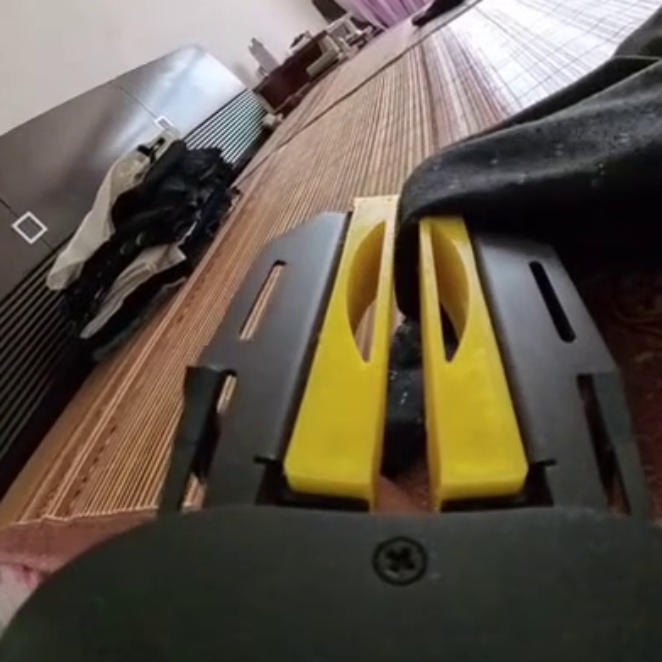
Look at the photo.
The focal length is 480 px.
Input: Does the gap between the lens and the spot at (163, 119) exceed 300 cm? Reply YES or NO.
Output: NO
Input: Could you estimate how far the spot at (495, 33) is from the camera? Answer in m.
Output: 0.719 m
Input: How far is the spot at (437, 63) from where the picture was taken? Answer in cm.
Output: 84.8 cm
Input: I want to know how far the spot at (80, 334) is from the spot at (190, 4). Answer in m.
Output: 2.576 m
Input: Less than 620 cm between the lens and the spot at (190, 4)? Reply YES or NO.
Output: YES
